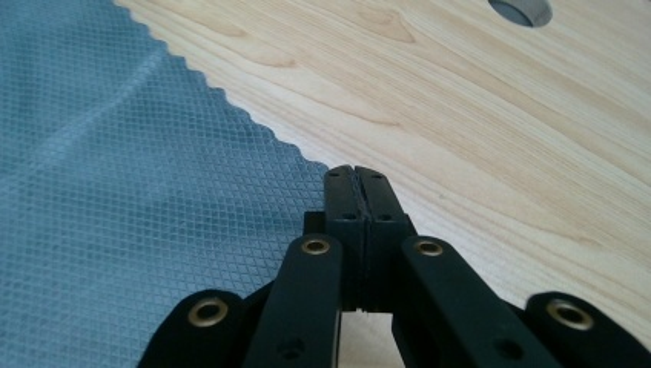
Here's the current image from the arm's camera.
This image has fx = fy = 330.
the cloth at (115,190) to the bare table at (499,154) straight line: 18.4 centimeters.
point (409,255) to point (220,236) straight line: 8.8 centimeters.
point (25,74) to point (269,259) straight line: 14.6 centimeters.
